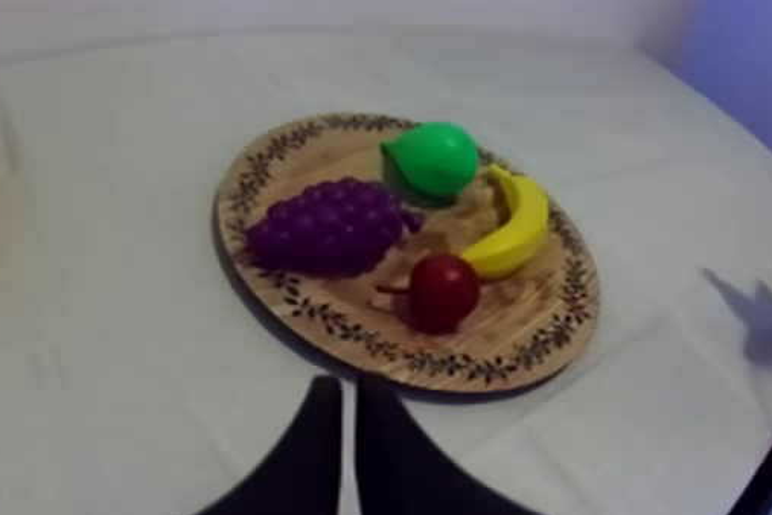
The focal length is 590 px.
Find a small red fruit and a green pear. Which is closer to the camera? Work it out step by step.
Small red fruit: pixel (442, 290), depth ≈ 39.4 cm
Green pear: pixel (434, 157), depth ≈ 49.4 cm
Compare the depths: 39.4 < 49.4
Answer: small red fruit
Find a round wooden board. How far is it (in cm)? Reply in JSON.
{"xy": [532, 343], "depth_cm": 41.8}
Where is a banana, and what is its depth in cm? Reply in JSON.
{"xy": [513, 223], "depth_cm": 46.9}
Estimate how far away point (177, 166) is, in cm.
49.7
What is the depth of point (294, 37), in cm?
73.5
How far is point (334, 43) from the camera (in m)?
0.743
